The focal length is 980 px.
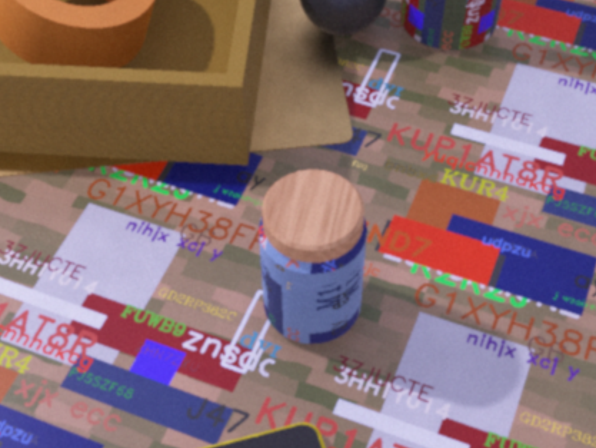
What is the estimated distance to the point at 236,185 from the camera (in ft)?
2.186

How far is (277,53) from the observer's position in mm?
741

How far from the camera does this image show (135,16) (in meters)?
0.689

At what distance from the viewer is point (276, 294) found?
1.822 feet

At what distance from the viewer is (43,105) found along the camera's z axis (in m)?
0.643

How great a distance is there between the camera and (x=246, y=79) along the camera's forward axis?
2.096 feet

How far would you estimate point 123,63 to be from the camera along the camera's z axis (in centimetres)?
72.3

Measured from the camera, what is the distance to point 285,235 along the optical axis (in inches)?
20.27

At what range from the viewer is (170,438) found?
1.817 feet
